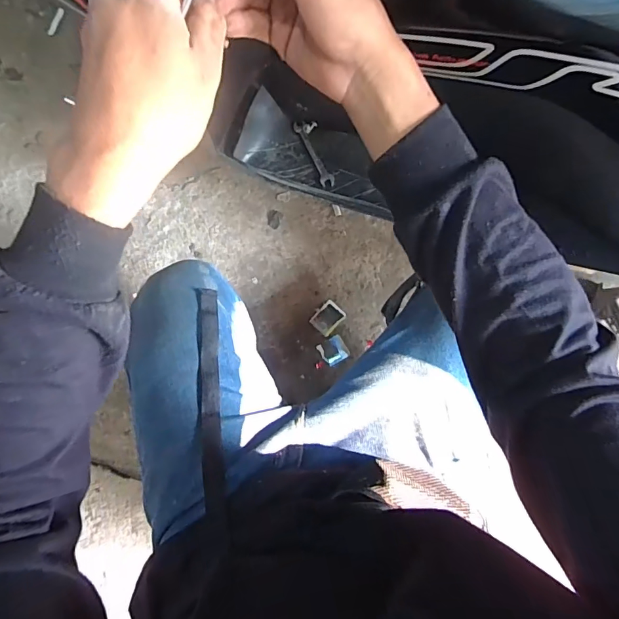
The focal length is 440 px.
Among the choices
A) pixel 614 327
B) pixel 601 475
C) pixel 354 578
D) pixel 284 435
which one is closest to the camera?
pixel 601 475

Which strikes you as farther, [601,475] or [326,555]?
[326,555]

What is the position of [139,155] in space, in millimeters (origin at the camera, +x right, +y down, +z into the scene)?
(-89, -81, 230)

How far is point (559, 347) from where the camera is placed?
0.944ft

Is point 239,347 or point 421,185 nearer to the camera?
point 421,185

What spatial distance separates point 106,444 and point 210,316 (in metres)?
0.42

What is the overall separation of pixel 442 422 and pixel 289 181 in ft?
1.24

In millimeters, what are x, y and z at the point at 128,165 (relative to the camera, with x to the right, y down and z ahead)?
(-94, -75, 229)

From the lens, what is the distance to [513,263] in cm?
29.0

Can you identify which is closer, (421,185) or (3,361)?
(3,361)

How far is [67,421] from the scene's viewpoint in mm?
269

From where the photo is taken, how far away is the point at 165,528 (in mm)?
516

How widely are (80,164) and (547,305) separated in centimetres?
29.1

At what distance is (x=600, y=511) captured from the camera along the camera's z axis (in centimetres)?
26.6

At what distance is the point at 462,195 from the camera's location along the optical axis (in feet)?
0.93

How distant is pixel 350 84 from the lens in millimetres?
287

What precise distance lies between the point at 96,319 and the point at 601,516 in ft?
1.04

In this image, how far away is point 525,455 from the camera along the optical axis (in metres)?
0.31

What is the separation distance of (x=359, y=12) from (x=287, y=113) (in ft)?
1.19

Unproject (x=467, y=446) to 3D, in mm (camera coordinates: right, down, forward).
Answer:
(197, 171, 546)

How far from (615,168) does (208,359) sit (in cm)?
47.8

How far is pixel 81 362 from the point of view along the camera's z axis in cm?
26.4

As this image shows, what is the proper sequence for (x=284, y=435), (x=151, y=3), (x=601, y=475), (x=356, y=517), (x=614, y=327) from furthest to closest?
(x=614, y=327), (x=284, y=435), (x=356, y=517), (x=601, y=475), (x=151, y=3)
